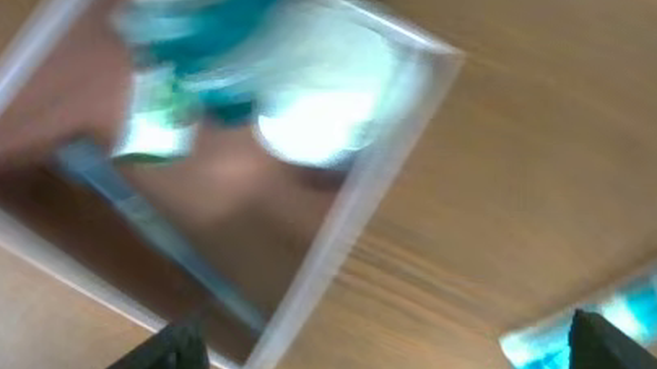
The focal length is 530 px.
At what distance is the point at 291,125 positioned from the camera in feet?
0.835

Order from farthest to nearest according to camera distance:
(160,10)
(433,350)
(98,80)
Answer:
(98,80)
(433,350)
(160,10)

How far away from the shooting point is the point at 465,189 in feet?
1.141

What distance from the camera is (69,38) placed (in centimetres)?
31.4

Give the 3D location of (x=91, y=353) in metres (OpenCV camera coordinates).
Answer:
(-0.148, 0.106, 0.353)

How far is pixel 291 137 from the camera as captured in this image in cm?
25.8

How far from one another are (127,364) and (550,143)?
328 mm

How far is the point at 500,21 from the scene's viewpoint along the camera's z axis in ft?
1.191

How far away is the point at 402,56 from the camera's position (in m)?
0.269

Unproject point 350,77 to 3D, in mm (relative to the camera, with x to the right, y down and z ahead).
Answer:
(11, -51, 249)

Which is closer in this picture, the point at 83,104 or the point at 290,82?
the point at 290,82

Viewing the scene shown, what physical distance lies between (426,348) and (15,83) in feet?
0.930

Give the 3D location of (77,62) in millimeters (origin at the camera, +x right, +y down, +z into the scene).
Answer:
(-153, -75, 332)

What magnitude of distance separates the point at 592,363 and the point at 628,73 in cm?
33.5

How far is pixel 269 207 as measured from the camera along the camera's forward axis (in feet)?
1.170

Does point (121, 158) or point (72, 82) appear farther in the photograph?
point (121, 158)

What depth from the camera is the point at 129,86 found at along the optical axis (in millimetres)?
375

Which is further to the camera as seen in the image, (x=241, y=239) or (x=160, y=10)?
(x=241, y=239)

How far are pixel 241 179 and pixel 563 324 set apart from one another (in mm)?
229

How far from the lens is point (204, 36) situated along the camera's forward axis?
23.9 cm

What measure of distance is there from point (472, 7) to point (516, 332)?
22.5 centimetres

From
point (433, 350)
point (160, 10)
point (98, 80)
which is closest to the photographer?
point (160, 10)

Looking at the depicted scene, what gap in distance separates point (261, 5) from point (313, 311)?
7.57 inches
